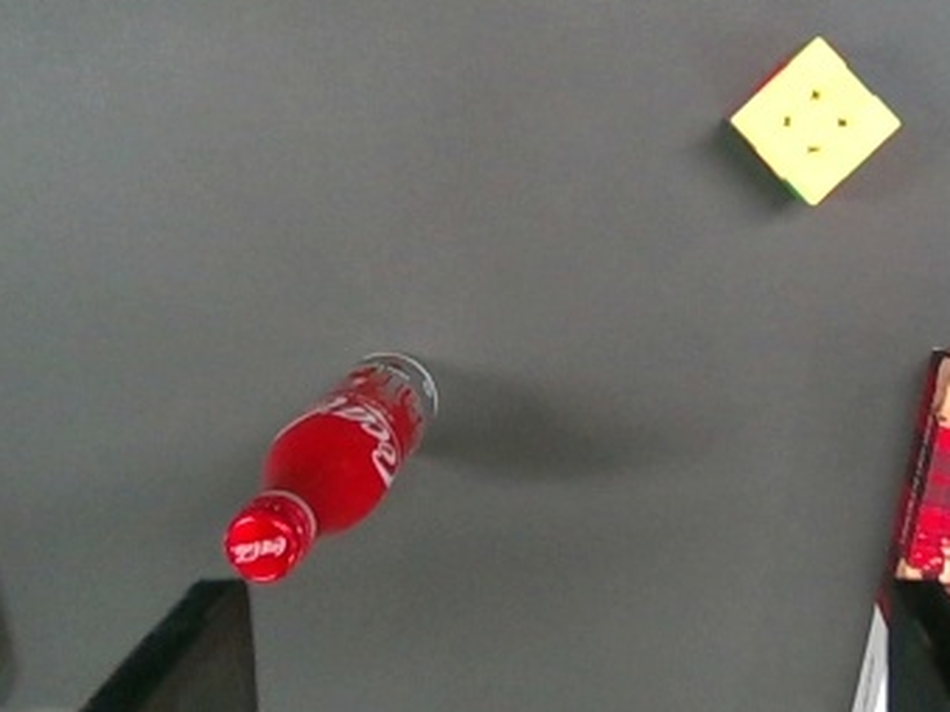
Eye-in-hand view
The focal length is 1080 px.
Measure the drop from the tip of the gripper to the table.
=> 41.1 cm.
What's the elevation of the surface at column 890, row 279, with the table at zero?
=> 0.0 cm.
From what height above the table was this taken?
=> 55.8 cm.
